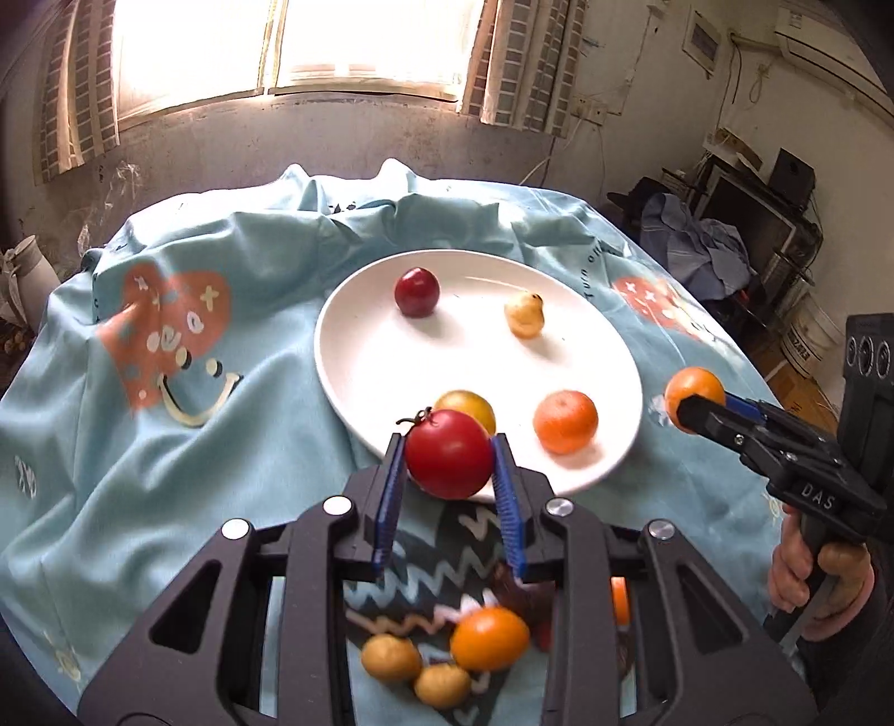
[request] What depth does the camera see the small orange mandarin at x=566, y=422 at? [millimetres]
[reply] Along the camera's viewing axis, the small orange mandarin at x=566, y=422 is 205mm out.
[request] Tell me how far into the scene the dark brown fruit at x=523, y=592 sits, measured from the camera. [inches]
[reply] From where the picture was taken, the dark brown fruit at x=523, y=592 is about 5.4in away.
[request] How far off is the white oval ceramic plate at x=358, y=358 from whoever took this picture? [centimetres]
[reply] From the viewpoint of this photo, the white oval ceramic plate at x=358, y=358 is 24.9cm away.
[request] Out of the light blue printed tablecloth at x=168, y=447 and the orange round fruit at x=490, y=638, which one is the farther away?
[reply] For the light blue printed tablecloth at x=168, y=447 versus the orange round fruit at x=490, y=638, the deeper object is the light blue printed tablecloth.
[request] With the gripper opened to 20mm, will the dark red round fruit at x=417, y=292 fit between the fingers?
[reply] No
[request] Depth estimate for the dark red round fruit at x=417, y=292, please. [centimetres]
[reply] In camera coordinates, the dark red round fruit at x=417, y=292 has a depth of 28.3cm.
